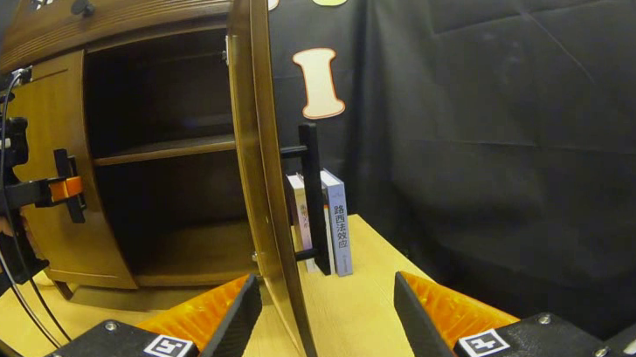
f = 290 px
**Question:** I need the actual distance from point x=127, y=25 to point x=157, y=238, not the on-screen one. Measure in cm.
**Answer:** 57.7 cm.

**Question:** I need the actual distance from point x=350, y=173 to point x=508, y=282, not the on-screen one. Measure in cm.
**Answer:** 77.3 cm.

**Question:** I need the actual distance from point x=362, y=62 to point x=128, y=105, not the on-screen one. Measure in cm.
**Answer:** 90.8 cm.

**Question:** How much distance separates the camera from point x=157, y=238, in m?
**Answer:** 0.641 m.

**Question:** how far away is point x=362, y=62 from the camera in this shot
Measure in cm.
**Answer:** 106.9 cm.

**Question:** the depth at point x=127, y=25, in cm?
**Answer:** 30.3 cm.

